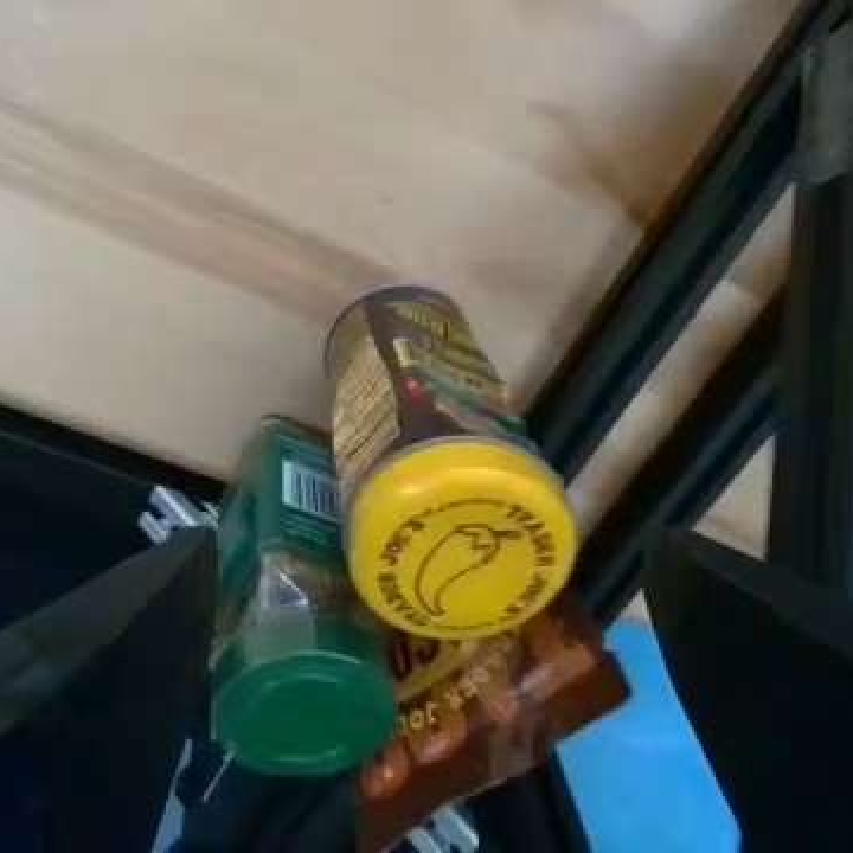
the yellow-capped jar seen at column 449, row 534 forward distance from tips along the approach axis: 4.8 centimeters.
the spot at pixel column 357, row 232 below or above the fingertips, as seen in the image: Above.
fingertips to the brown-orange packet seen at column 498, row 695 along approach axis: 5.9 centimeters.
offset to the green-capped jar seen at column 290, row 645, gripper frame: Left 3.0 centimeters; down 5.3 centimeters; forward 5.1 centimeters.
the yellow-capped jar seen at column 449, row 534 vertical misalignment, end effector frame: Down 2.3 centimeters.
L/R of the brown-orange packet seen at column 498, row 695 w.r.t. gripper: Right.
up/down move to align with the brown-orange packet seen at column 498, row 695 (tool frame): Down 7.4 centimeters.
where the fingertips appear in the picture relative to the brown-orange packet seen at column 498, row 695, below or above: Above.
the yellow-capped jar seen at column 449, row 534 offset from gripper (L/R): Right 0.5 centimeters.
